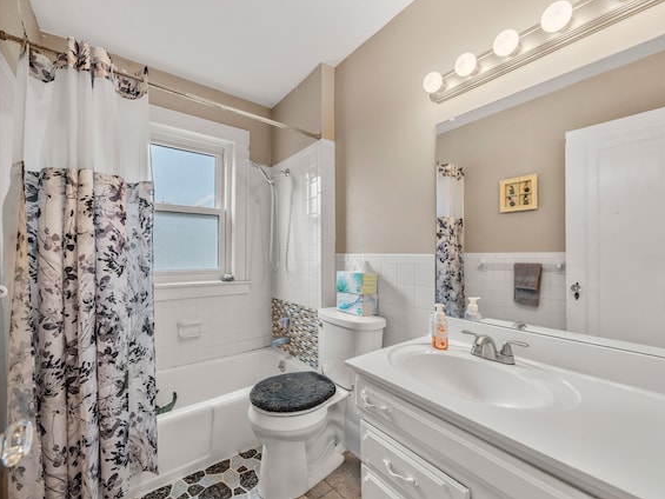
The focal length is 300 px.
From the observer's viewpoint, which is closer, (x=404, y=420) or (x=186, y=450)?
(x=404, y=420)

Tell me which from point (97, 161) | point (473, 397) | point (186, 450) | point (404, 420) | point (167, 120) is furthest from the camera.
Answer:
point (167, 120)

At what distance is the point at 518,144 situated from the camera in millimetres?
1095

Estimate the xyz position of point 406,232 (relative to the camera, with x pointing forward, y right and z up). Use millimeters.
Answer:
(1533, 381, 88)

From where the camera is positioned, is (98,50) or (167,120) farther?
(167,120)

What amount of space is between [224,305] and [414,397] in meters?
1.78

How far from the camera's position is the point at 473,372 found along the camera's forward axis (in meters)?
1.05

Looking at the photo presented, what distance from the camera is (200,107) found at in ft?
7.00

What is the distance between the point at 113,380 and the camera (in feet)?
4.05

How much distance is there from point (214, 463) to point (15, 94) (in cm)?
190

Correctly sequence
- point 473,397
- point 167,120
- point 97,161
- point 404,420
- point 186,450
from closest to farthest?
point 404,420 → point 473,397 → point 97,161 → point 186,450 → point 167,120

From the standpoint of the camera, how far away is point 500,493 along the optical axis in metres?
0.66

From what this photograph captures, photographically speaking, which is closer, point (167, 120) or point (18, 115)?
point (18, 115)

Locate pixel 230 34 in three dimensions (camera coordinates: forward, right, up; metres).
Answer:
(1.68, -0.59, 1.23)

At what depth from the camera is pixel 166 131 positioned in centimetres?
206

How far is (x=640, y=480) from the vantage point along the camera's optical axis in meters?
0.52

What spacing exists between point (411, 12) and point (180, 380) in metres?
2.59

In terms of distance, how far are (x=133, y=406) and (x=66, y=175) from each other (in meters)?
1.04

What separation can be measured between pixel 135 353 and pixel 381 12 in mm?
2088

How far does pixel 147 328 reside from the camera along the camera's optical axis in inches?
54.5

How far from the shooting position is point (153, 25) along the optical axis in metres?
1.60

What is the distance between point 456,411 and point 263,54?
2.09m

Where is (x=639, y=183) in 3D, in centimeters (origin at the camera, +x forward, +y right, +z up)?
(84, 86, 19)
